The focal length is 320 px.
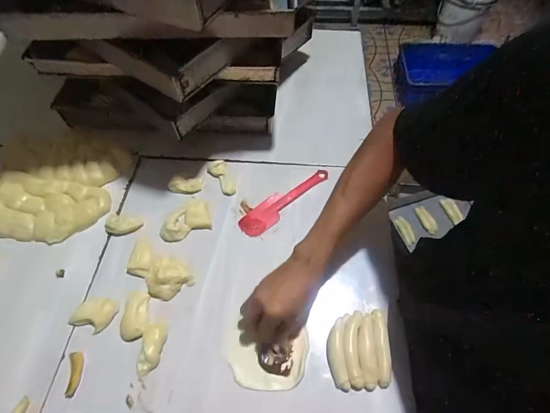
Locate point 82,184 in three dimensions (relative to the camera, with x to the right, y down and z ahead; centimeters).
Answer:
(-36.1, -4.2, 60.1)

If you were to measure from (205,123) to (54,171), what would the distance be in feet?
0.978

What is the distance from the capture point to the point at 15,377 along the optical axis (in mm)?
710

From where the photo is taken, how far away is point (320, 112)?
631 mm

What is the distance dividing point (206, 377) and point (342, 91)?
1.701ft

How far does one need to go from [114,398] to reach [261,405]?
198 mm

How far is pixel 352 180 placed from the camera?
437 mm

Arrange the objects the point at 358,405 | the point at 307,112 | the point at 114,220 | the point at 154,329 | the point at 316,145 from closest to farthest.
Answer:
1. the point at 358,405
2. the point at 154,329
3. the point at 114,220
4. the point at 307,112
5. the point at 316,145

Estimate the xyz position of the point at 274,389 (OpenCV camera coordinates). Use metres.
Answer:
(-0.001, 0.251, 0.439)

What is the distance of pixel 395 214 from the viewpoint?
3.742ft

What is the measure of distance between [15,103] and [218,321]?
62.0 centimetres

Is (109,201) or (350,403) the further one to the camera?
(109,201)

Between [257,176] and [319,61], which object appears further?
[257,176]

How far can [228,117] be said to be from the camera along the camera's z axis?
65.5cm

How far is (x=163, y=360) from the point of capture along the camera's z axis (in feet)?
1.496

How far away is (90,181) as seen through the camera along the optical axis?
1.996 feet

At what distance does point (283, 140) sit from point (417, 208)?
0.681 metres

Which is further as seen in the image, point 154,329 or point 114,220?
point 114,220

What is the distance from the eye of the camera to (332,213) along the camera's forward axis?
444 mm

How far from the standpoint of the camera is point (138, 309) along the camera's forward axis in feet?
1.610

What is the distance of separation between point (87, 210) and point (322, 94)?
0.478m

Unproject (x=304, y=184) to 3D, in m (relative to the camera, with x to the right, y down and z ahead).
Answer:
(0.057, -0.043, 0.612)

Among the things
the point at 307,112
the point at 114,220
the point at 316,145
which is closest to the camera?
the point at 114,220
